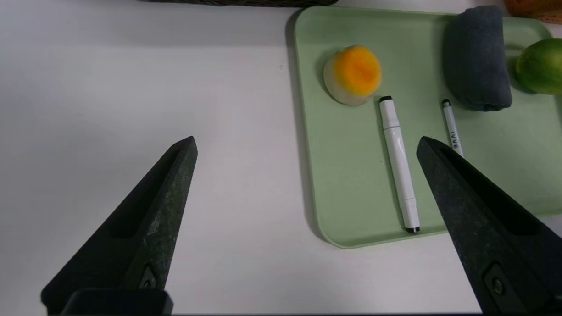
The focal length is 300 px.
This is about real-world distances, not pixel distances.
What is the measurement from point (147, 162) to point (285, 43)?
0.637 feet

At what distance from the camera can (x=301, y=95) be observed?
1.058ft

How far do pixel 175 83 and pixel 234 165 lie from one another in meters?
0.103

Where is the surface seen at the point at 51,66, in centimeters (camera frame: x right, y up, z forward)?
(-21.7, 8.7, 27.5)

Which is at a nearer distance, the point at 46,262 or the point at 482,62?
the point at 46,262

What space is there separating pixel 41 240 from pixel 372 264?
0.316 meters

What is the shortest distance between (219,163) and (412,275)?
0.797 ft

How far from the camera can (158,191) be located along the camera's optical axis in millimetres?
89

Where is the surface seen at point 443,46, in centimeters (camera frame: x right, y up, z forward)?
(20.9, 14.4, 37.5)

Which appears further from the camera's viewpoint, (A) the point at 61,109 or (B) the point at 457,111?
(B) the point at 457,111

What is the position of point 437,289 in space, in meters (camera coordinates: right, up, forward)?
(0.176, -0.147, 0.332)

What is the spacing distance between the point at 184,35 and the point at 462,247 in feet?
1.014

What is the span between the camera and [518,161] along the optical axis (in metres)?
0.378

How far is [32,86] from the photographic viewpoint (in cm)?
26.9

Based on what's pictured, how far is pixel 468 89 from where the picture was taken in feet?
1.116

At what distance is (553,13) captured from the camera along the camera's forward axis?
1.294ft

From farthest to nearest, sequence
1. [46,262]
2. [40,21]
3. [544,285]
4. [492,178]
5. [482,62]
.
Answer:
[492,178], [482,62], [40,21], [46,262], [544,285]

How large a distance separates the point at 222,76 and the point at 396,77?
20.7 centimetres

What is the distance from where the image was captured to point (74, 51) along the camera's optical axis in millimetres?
281

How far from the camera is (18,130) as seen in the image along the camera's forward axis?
0.857ft

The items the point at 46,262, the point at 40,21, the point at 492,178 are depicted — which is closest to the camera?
the point at 46,262

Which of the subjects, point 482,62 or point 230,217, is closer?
point 230,217

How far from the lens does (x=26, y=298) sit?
24.6 centimetres
